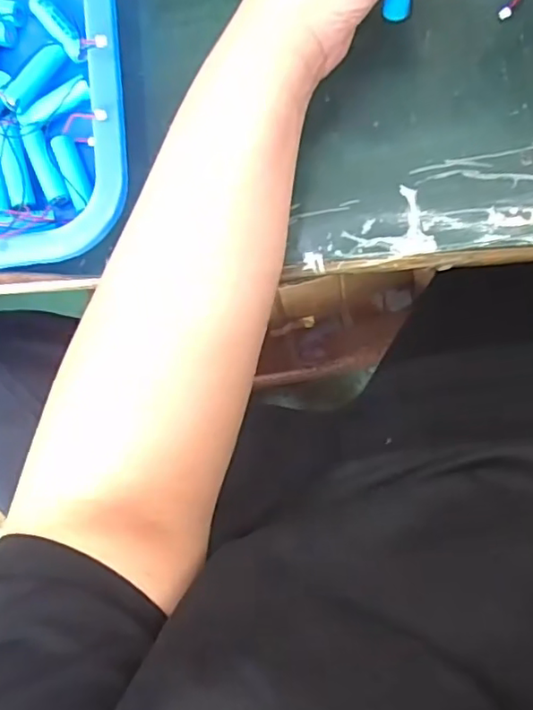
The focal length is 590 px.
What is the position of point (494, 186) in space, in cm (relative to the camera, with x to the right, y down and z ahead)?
(12.7, -9.4, 33.4)

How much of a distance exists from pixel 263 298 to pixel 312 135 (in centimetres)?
10.6

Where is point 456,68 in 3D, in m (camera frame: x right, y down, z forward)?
(0.109, -0.165, 0.344)

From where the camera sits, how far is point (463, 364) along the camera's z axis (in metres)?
0.49

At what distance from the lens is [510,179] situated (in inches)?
13.08

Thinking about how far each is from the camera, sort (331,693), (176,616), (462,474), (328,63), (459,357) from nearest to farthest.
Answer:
(331,693) → (176,616) → (328,63) → (462,474) → (459,357)

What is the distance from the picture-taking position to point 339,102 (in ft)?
1.14

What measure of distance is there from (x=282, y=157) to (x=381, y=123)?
0.08 m

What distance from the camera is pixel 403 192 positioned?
1.121ft

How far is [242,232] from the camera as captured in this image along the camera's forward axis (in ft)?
0.94

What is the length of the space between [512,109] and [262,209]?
16.1 cm

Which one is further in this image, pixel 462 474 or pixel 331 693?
pixel 462 474

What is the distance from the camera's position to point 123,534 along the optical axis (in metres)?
0.29

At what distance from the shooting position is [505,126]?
0.34 meters

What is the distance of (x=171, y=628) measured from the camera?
0.26 m

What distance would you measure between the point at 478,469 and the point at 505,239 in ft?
0.47

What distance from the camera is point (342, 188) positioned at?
1.137 feet

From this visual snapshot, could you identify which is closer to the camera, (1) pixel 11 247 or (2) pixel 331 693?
(2) pixel 331 693

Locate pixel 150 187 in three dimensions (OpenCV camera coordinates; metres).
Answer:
(-0.059, -0.085, 0.298)

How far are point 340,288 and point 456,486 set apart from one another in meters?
0.27

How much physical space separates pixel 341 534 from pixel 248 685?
11.5 cm

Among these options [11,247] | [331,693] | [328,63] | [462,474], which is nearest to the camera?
[331,693]

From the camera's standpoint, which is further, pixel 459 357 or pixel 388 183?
pixel 459 357
